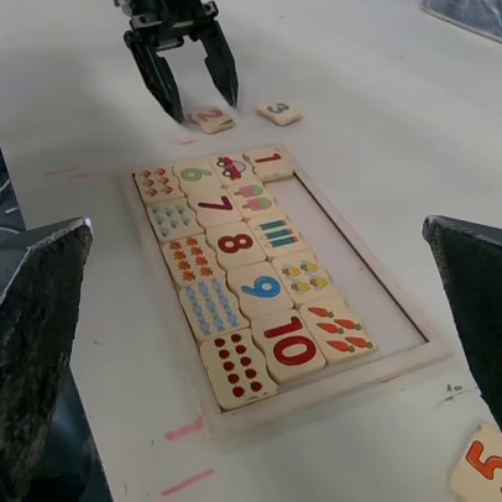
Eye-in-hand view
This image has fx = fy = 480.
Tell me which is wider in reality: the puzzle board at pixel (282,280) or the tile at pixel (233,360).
puzzle board
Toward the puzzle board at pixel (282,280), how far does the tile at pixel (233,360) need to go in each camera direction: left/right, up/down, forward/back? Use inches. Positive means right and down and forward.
1.2, -1.3, 1.6
